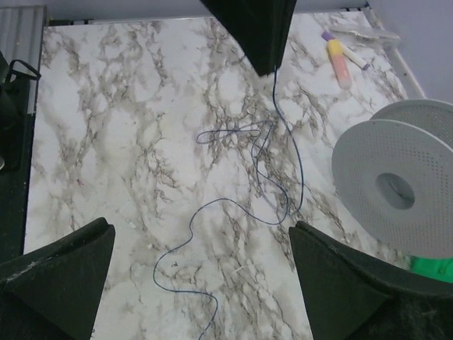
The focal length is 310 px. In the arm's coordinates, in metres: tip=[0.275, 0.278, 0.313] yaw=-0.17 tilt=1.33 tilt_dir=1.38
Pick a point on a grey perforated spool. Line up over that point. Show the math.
Grey perforated spool: at (395, 173)
Going straight down, the gripper lands at: (190, 300)
Offset right in the image: about 0.249 m
Offset up in the image: about 0.133 m
Image right, in the arm's axes = (cos(yaw), sin(yaw)) = (cos(-0.17), sin(-0.17)) = (0.986, -0.169)
Image up, in the arm's axes = (-sin(yaw), cos(yaw)) = (0.169, 0.986)
Move = offset right * image right + offset up * image up = 0.249 * (0.986, -0.169) + 0.133 * (0.169, 0.986) = (0.268, 0.089) m
Target = tip + move = (0.275, 0.278) + (0.268, 0.089) = (0.543, 0.367) m
Distance to move = sqrt(0.268^2 + 0.089^2) = 0.282 m
Lined up before moving (within 0.02 m)? 0.282 >= 0.02, so no
